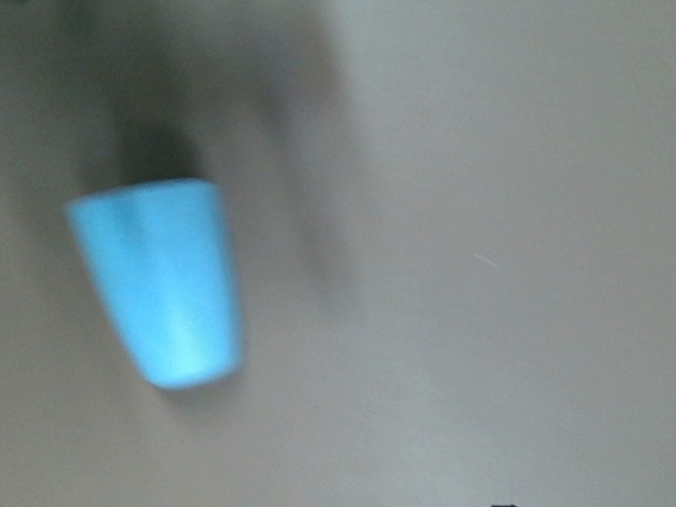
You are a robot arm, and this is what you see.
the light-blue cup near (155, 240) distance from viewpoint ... 28.6 cm
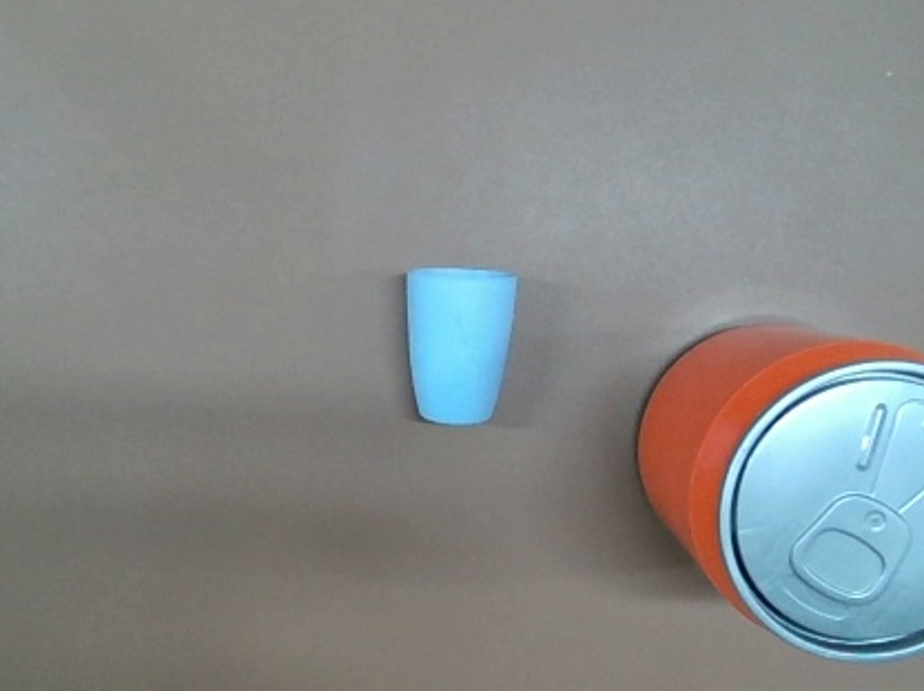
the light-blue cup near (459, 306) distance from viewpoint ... 58.7 cm
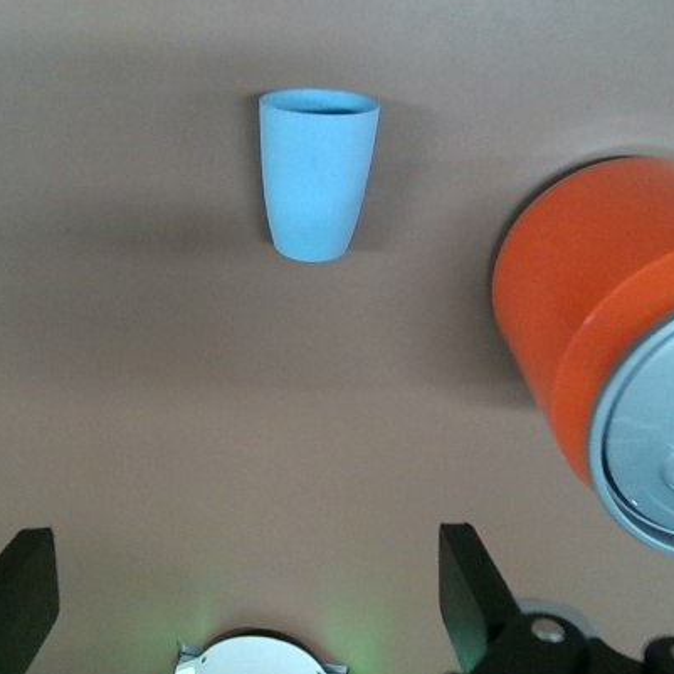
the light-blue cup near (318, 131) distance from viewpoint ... 40.6 cm
